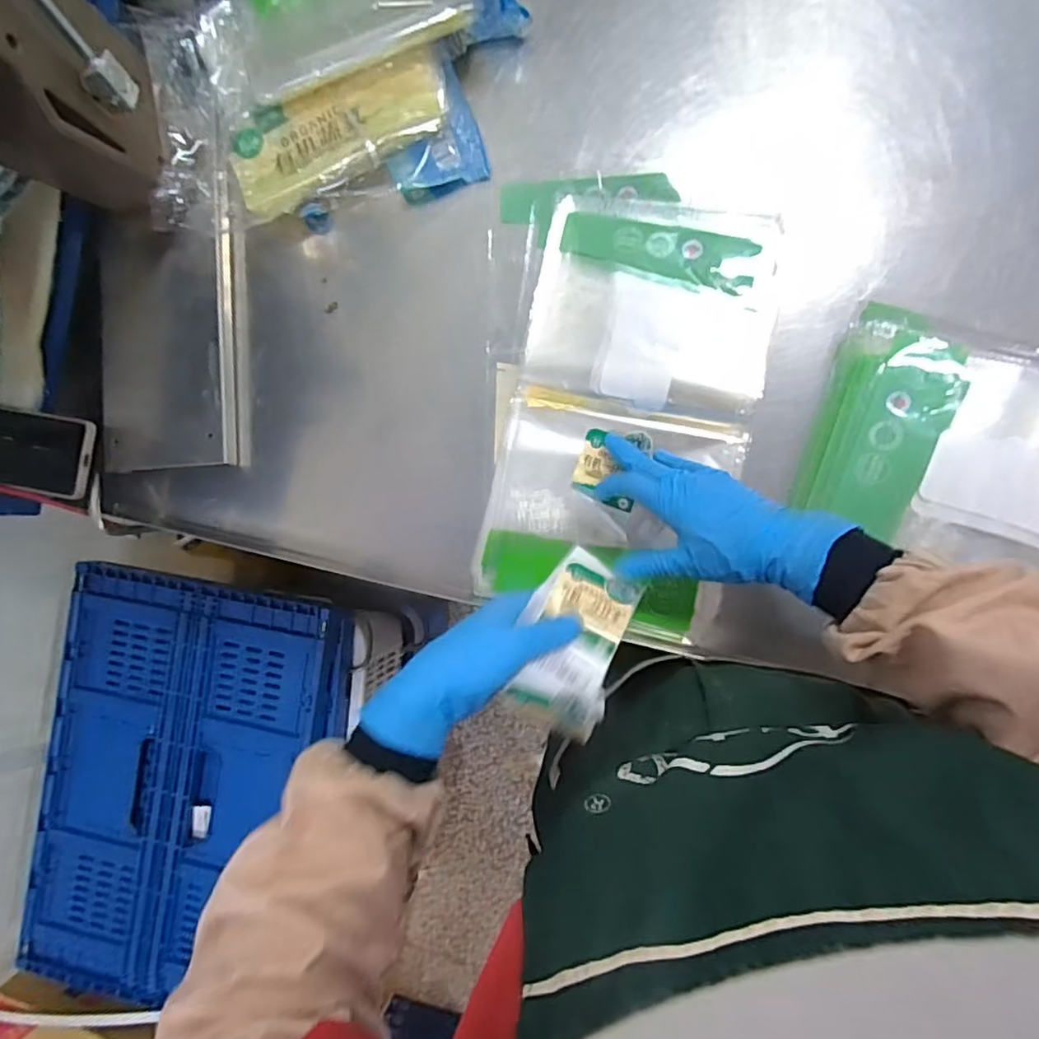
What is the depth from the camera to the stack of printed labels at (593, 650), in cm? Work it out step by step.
Opposite edges: (597, 557), (547, 711)
Physical size across the line of sight ≈ 11.9 cm
Size in pixels = √((597 − 547)² + (711 − 557)²) = 162 px
Focal length ≈ 600 px
Depth = focal length × physical size ÷ size in pixels = 600 × 11.9 ÷ 162 = 44.1 cm
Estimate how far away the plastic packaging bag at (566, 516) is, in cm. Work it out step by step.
Opposite edges: (477, 542), (704, 599)
Physical size across the line of sight ≈ 21.1 cm
Size in pixels = √((704 − 477)² + (599 − 542)²) = 234 px
Depth = focal length × physical size ÷ size in pixels = 600 × 21.1 ÷ 234 = 54.1 cm
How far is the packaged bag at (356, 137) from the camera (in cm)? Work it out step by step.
Opposite edges: (234, 174), (455, 89)
Physical size across the line of sight ≈ 23.1 cm
Size in pixels = √((455 − 234)² + (174 − 89)²) = 237 px
Depth = focal length × physical size ÷ size in pixels = 600 × 23.1 ÷ 237 = 58.5 cm
